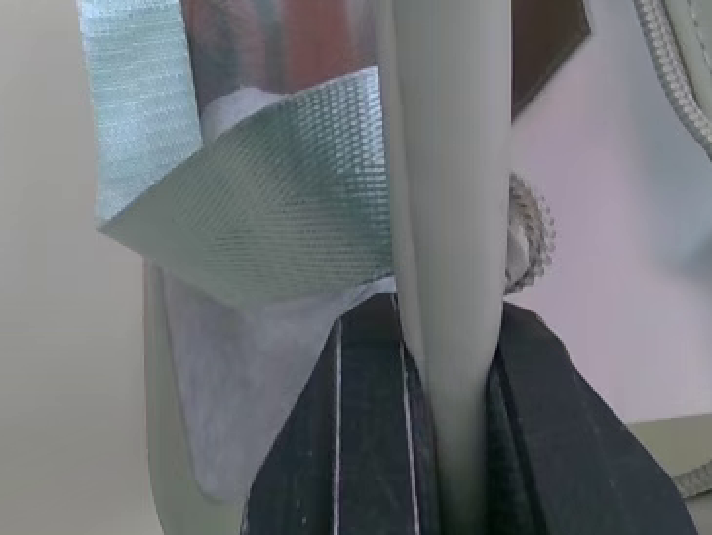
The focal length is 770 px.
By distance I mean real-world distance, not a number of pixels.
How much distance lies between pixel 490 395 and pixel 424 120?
0.084ft

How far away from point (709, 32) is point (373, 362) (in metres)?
0.065

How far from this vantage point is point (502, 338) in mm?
74

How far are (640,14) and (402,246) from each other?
0.184 feet

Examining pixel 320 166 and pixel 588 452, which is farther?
pixel 320 166

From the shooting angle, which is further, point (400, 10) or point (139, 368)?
point (139, 368)

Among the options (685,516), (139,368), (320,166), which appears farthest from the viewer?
(139,368)

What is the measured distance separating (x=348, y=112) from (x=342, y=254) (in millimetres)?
23

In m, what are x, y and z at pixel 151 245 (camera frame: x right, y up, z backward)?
(-0.033, 0.004, -0.124)

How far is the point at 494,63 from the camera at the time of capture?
0.228 ft

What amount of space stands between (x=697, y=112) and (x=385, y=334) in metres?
0.051

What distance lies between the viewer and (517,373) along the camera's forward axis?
70 millimetres

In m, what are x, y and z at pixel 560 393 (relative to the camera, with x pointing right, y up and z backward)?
(0.018, -0.011, -0.068)

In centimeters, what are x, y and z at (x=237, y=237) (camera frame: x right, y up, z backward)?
(-1.7, 0.4, -11.1)

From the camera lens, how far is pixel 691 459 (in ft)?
0.297

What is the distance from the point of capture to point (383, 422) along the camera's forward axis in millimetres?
66

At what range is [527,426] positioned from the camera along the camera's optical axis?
0.065m

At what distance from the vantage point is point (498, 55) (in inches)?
2.75

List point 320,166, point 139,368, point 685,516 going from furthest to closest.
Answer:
point 139,368 → point 320,166 → point 685,516

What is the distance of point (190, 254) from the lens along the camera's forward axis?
0.392 ft

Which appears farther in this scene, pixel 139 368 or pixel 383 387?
pixel 139 368

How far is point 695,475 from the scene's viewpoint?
3.46 inches
